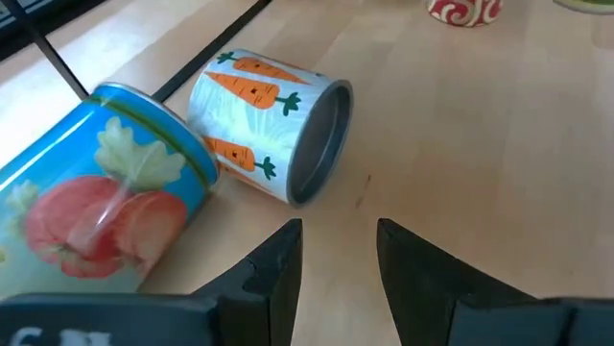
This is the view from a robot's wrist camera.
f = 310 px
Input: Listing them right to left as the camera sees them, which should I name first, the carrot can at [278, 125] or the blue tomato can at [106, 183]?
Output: the carrot can
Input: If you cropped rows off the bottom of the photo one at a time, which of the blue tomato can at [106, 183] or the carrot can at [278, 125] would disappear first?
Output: the blue tomato can
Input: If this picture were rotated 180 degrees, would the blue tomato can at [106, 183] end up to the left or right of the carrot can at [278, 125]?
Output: right
